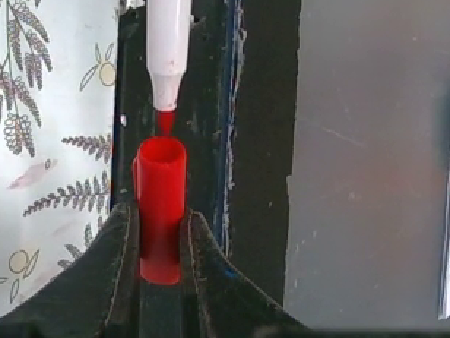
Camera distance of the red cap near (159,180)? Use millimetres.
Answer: 127 millimetres.
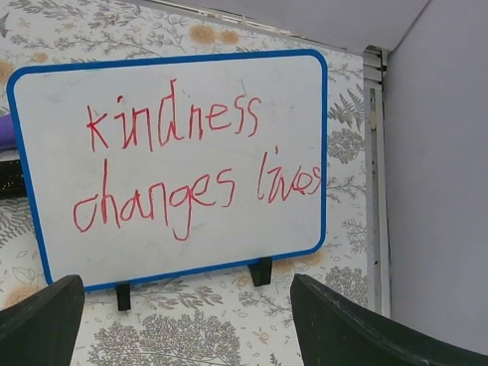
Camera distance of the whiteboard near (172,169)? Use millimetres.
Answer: 377 millimetres.
